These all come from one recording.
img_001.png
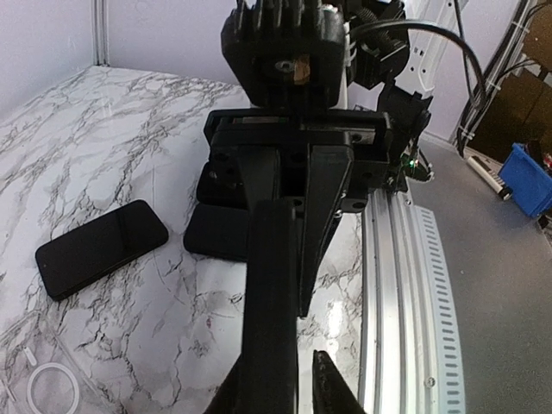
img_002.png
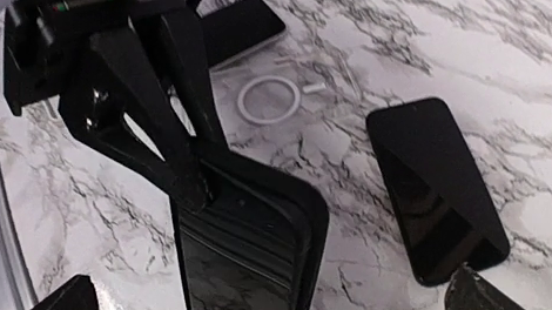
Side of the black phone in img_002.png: right.
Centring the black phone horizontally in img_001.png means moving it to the right.
